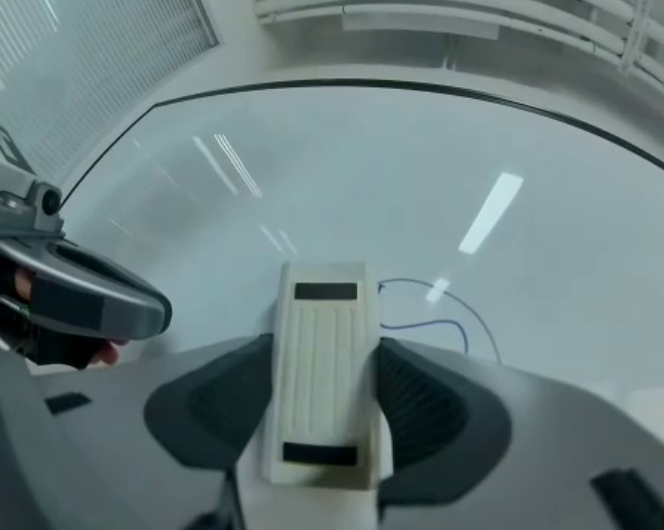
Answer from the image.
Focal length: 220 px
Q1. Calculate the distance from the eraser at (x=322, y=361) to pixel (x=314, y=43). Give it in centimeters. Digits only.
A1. 205.8

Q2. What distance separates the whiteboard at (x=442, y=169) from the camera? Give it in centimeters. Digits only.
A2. 17.6

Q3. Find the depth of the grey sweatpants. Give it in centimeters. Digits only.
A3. Grey sweatpants not visible.

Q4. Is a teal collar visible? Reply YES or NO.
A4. NO.

